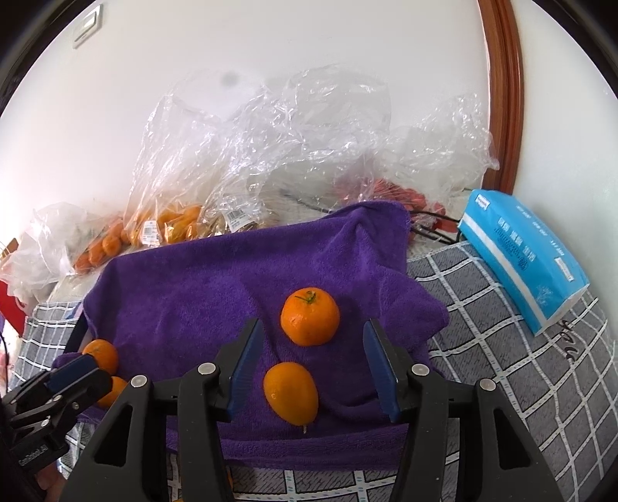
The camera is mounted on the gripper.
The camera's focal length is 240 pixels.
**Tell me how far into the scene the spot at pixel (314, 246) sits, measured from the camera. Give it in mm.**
243

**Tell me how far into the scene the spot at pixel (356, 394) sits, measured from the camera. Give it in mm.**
135

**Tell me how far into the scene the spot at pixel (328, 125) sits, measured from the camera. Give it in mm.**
195

